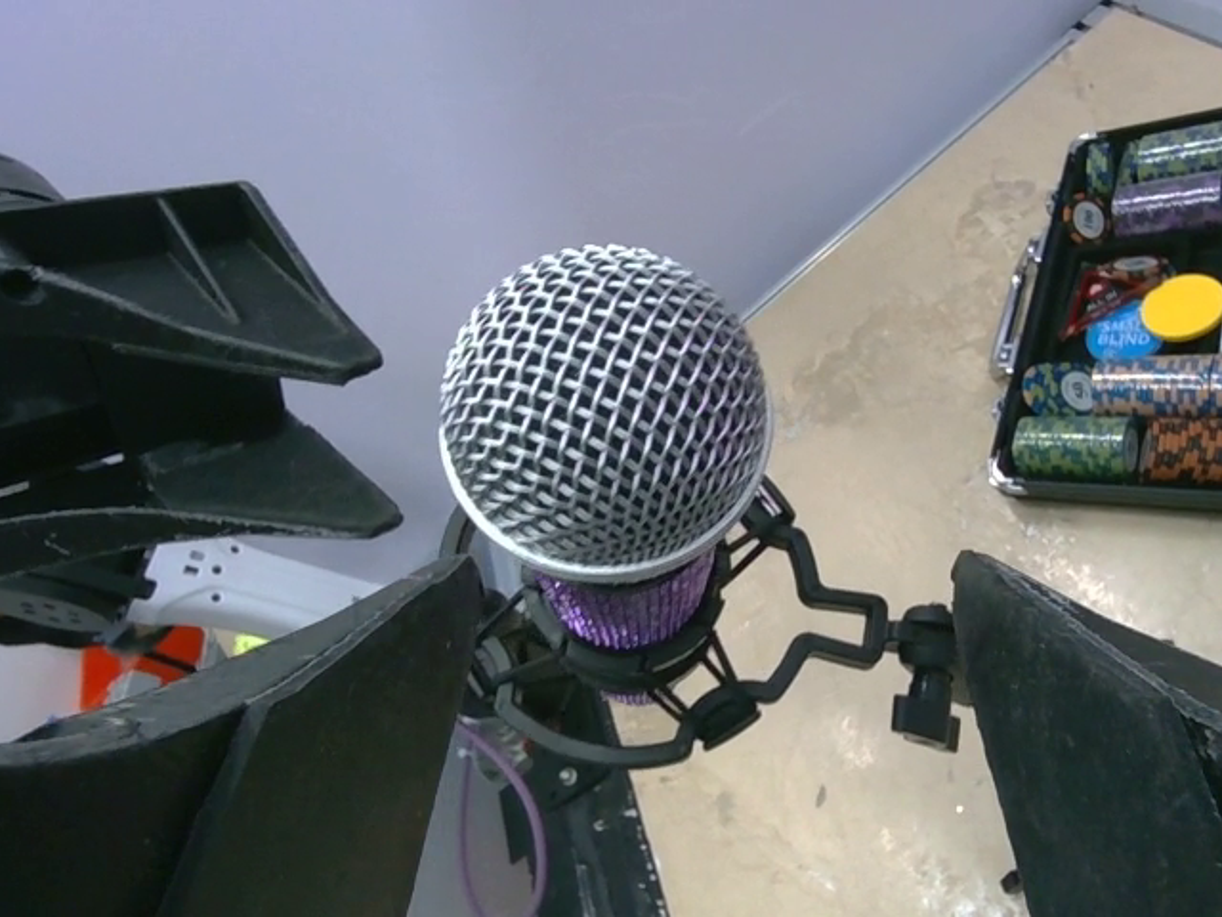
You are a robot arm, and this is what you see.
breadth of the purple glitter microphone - 49 millimetres.
